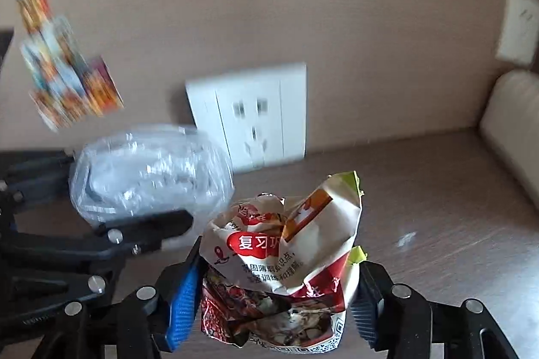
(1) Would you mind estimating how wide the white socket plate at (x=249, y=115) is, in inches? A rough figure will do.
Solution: Around 3 inches, I'd say.
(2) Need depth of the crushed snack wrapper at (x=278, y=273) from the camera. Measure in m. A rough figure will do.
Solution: The depth is 0.08 metres.
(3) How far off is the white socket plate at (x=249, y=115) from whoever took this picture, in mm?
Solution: Close to 189 millimetres.
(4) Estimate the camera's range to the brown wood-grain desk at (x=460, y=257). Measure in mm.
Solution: 150 millimetres, roughly.
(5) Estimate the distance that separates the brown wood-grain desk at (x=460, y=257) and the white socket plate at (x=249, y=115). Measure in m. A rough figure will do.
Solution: approx 0.19 metres
